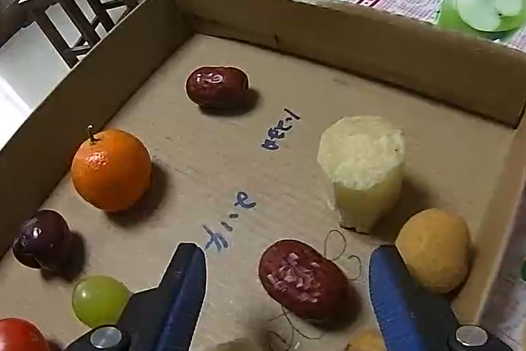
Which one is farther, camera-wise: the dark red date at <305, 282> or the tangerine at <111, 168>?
The tangerine.
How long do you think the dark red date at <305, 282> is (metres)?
0.033 m.
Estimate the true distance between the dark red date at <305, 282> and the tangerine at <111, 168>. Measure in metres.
0.092 m.
